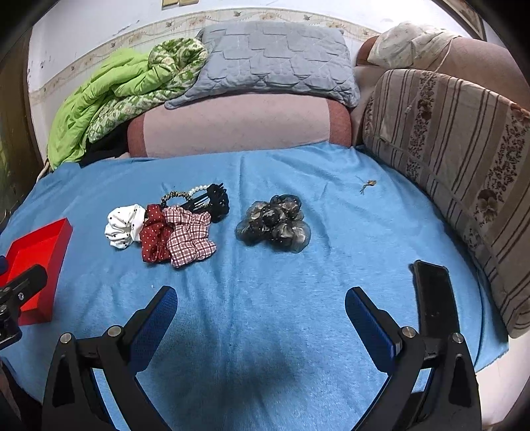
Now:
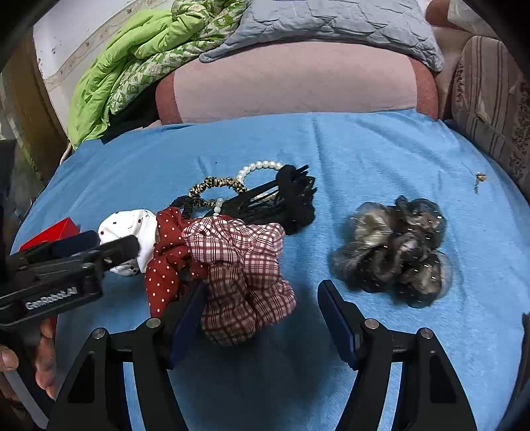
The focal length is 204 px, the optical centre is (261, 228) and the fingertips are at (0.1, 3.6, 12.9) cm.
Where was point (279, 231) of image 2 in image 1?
[207, 215]
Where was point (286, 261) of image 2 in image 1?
[213, 233]
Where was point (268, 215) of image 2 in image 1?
[203, 210]
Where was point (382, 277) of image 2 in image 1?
[260, 234]
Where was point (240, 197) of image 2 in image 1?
[189, 202]
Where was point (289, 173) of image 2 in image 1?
[213, 188]
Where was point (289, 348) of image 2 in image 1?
[213, 272]
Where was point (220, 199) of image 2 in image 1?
[178, 204]
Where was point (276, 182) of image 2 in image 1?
[207, 193]
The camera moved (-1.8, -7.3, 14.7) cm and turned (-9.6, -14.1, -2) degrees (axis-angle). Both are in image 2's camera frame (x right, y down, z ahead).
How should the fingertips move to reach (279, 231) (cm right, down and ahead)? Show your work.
Same point in image 1: (207, 215)
Lens distortion: small
With the camera's turn undone = (207, 215) rotated by (9.6, 14.1, 2) degrees = (259, 180)
Shift in y = 180 - 231 = -51 px
Pixels from centre = 180 - 228 = -48 px
Depth = (focal length * move down - pixels from centre * move ahead) / shift = (204 * (-7.3) - (-48) * 14.7) / (-51) = (-1489.2 - (-705.6)) / (-51) = -783.6 / (-51) = 15.4 cm
Right of the camera = (x - centre x) * depth / focal length = (279 - 261) * 15.4 / 204 = 1.4 cm
Down from the camera = (y - centre y) * depth / focal length = (231 - 228) * 15.4 / 204 = 0.2 cm
Offset = (right, down, depth) - fingertips = (1.4, 0.2, 15.4) - (0.1, 3.6, 12.9) = (1.3, -3.4, 2.5) cm
Would closing now pinch that exact spot? no
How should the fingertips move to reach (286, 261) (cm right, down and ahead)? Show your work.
Same point in image 1: (213, 233)
Lens distortion: small
With the camera's turn undone = (213, 233) rotated by (9.6, 14.1, 2) degrees = (264, 198)
Shift in y = 198 - 261 = -63 px
Pixels from centre = 198 - 228 = -30 px
Depth = (focal length * move down - pixels from centre * move ahead) / shift = (204 * (-7.3) - (-30) * 14.7) / (-63) = (-1489.2 - (-441)) / (-63) = -1048.2 / (-63) = 16.6 cm
Right of the camera = (x - centre x) * depth / focal length = (286 - 261) * 16.6 / 204 = 2.0 cm
Down from the camera = (y - centre y) * depth / focal length = (261 - 228) * 16.6 / 204 = 2.7 cm
Offset = (right, down, depth) - fingertips = (2.0, 2.7, 16.6) - (0.1, 3.6, 12.9) = (1.9, -0.9, 3.7) cm
Would closing now pinch that exact spot? no
